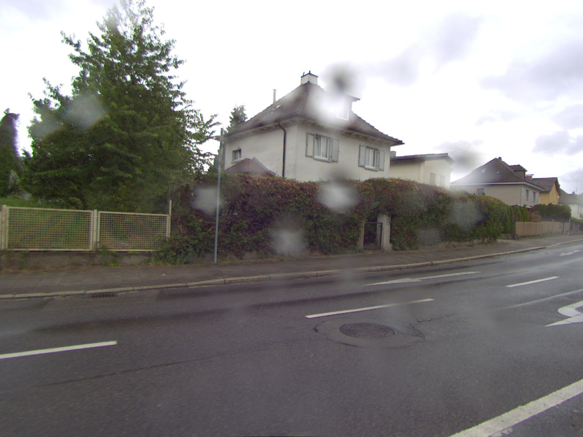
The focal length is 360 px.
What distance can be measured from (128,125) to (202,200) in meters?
3.98

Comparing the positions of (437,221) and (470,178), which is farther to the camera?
(470,178)

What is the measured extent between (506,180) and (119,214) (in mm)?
50805

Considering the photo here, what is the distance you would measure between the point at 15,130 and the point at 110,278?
2881 cm

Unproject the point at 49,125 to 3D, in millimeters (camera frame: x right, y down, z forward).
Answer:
(-7040, -2582, 10201)

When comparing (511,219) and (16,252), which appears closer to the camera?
(16,252)

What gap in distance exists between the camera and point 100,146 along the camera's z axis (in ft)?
39.0

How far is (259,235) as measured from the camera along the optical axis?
38.0 feet

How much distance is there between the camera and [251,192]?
1127 centimetres

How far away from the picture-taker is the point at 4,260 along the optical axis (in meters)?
8.27

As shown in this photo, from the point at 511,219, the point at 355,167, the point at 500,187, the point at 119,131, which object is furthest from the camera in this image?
the point at 500,187

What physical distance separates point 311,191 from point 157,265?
5.62 metres

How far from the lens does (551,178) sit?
219 feet

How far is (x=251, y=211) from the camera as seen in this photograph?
450 inches

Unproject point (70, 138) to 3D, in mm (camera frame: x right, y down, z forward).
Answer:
(-6620, -2303, 10536)

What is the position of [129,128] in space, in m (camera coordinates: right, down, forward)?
(-5.07, -2.71, 11.11)

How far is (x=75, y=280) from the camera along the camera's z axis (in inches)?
288

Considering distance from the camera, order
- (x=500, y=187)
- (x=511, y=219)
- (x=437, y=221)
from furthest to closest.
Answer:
(x=500, y=187)
(x=511, y=219)
(x=437, y=221)

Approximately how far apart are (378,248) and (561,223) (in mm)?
35349

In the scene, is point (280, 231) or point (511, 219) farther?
point (511, 219)

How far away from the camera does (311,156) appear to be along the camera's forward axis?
2036 cm

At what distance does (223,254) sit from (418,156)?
102ft

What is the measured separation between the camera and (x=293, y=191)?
39.3 feet
